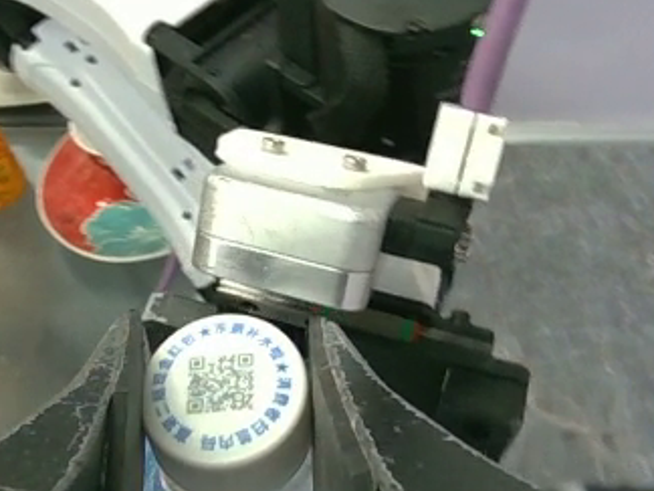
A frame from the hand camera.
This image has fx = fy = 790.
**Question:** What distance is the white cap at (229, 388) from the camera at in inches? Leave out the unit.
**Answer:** 4.7

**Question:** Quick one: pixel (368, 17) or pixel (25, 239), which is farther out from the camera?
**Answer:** pixel (25, 239)

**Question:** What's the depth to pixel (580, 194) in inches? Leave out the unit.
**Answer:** 27.5

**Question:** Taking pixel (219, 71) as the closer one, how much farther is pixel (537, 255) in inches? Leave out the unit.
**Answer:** 13.7

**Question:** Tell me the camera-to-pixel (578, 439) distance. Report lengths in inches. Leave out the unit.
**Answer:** 22.4

